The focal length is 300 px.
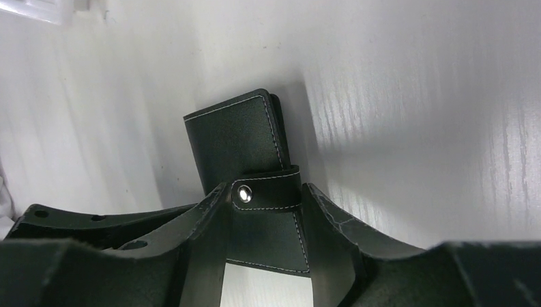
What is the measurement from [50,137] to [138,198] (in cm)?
18.3

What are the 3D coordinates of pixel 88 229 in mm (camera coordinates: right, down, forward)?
(-117, 49, 187)

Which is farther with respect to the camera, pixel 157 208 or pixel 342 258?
pixel 157 208

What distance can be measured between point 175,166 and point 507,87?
0.689ft

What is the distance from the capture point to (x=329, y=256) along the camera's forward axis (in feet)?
0.257

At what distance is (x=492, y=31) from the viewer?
0.360ft

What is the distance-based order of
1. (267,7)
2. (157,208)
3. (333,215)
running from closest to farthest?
(333,215)
(267,7)
(157,208)

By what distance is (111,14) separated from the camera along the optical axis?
238 millimetres

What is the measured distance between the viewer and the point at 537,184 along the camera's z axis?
4.40 inches

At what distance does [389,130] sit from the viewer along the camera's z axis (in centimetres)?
13.8

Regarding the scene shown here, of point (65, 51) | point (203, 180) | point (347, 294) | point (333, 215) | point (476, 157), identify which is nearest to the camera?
point (347, 294)

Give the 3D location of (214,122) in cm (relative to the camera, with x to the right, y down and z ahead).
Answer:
(-3.3, -1.8, 17.3)

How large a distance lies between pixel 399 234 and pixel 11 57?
0.494 m

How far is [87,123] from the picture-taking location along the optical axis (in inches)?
11.89

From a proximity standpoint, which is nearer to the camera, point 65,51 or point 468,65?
point 468,65

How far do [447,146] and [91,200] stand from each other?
0.357m

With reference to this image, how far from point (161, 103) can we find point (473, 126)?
20.1 centimetres

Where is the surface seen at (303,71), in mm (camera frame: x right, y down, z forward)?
(17, -43, 156)

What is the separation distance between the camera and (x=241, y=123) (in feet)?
0.533

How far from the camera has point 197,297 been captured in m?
0.075

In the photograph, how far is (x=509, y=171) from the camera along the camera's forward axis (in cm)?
11.6

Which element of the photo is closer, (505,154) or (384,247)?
(384,247)

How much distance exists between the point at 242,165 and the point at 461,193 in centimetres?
10.7
